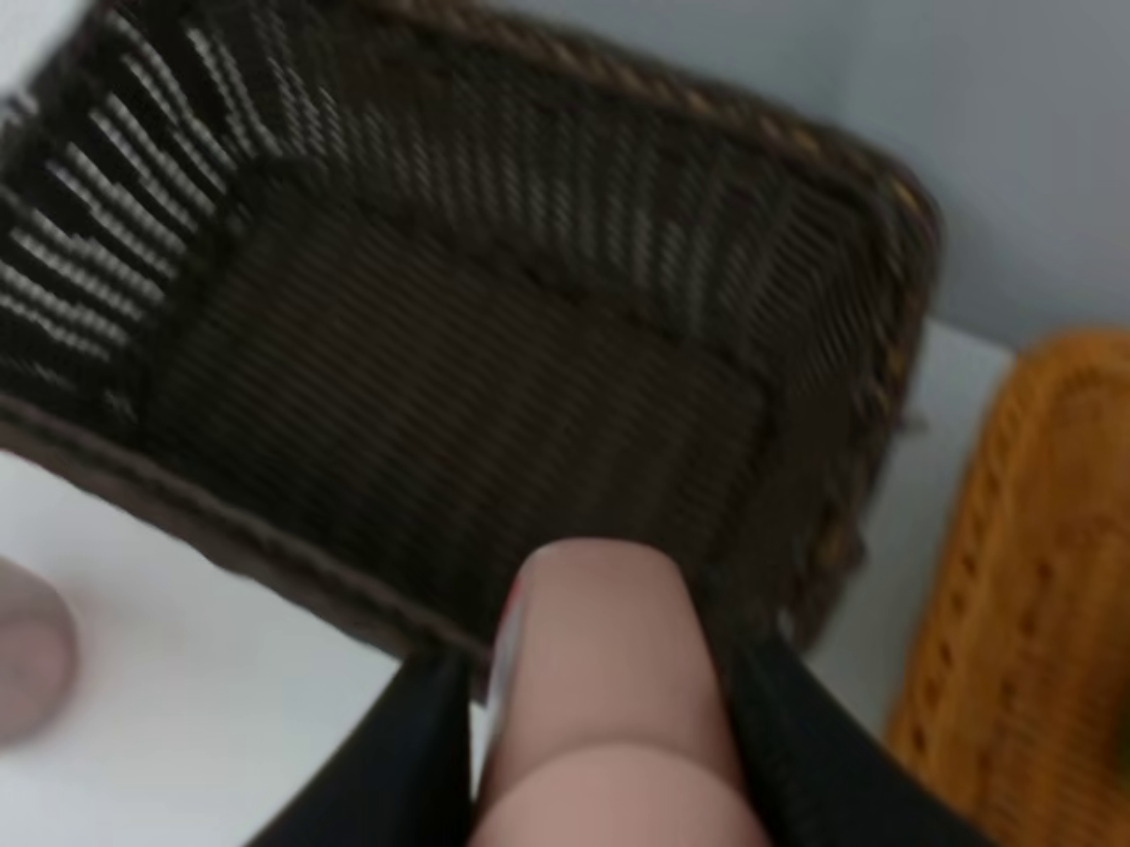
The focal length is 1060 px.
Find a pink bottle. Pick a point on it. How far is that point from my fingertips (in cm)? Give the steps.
Where the fingertips would meet: pixel (604, 704), depth: about 12.0 cm
Pink bottle: pixel (37, 625), depth: about 37.9 cm
Forward = object depth - fingertip depth = 37.9 - 12.0 = 25.9 cm
Right of the fingertips: about -19.0 cm
Down from the fingertips: about 3.8 cm
Total distance = sqrt(forward^2 + right^2 + down^2) = sqrt(25.9^2 + (-19.0)^2 + 3.8^2) = 32.3 cm
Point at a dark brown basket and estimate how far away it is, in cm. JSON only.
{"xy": [394, 295], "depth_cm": 44.3}
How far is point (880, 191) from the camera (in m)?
0.35
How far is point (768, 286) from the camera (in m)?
0.40
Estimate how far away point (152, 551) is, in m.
0.40
